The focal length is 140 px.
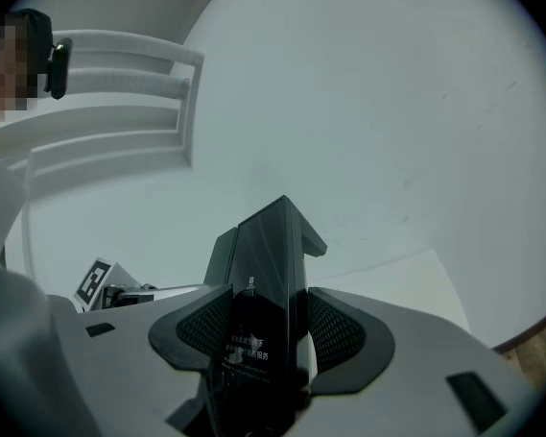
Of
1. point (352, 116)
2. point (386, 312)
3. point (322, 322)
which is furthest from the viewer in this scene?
point (352, 116)

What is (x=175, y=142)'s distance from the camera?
2.467 ft

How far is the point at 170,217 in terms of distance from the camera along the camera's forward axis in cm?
61.1

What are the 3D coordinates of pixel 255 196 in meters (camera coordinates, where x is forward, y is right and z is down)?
(0.554, -0.067, -0.086)

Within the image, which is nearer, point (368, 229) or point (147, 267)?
point (368, 229)

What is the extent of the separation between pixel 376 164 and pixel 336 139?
4.80 inches

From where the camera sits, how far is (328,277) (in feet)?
1.537

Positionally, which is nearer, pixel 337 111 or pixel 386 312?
pixel 386 312

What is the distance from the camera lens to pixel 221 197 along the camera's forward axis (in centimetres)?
68.5

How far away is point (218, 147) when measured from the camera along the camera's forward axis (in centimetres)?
60.0

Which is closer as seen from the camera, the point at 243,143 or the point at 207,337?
the point at 207,337

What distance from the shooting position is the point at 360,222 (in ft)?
1.194

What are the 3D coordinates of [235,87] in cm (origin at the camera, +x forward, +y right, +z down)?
(45.3, -14.9, -53.0)

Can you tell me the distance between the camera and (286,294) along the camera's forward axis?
97 mm

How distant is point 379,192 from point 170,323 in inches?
16.79

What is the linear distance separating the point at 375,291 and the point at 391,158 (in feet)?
1.250

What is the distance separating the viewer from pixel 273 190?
50.0 cm

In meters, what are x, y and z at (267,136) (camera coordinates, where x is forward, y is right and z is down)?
(0.450, -0.019, -0.277)

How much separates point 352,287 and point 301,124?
0.531 m

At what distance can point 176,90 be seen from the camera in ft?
1.840

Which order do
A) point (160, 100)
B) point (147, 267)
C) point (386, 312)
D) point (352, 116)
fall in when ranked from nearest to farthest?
point (386, 312) < point (352, 116) < point (147, 267) < point (160, 100)

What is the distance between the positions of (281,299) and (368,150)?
38.1 centimetres

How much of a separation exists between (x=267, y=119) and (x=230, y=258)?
475 mm
